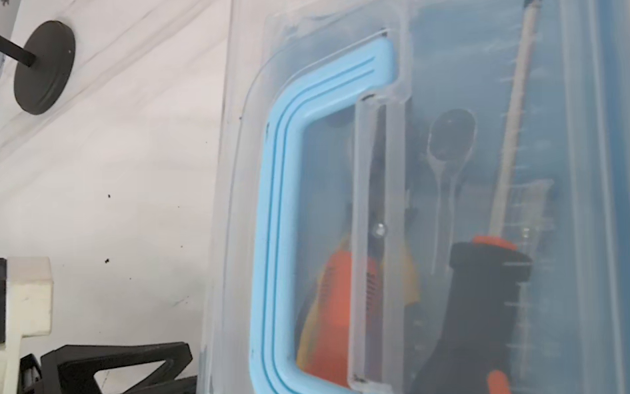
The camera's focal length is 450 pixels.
pixel (371, 60) depth estimate (cm) = 17
pixel (87, 117) depth estimate (cm) = 46
pixel (261, 336) depth estimate (cm) = 16
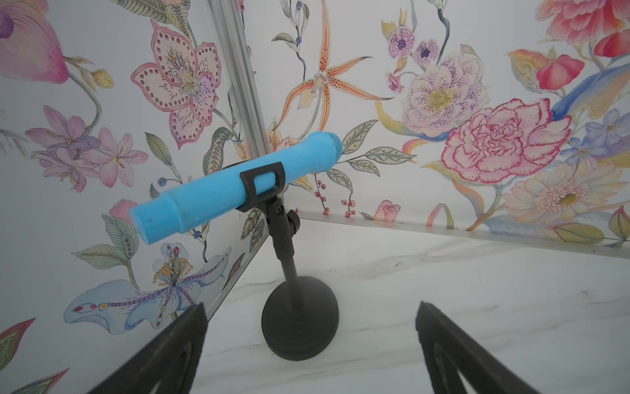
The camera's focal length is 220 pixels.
pixel (421, 127) depth estimate (cm) = 39
pixel (91, 84) depth estimate (cm) = 24
pixel (174, 166) depth estimate (cm) = 34
